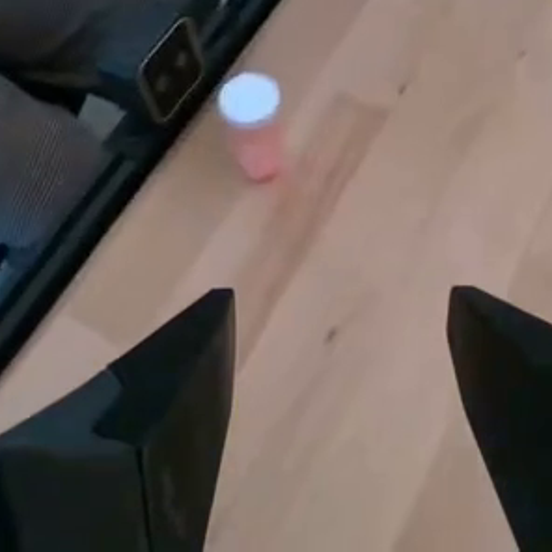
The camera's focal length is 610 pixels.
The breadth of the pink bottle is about 2.3 cm.
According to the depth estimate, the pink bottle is 27.0 cm from the camera.
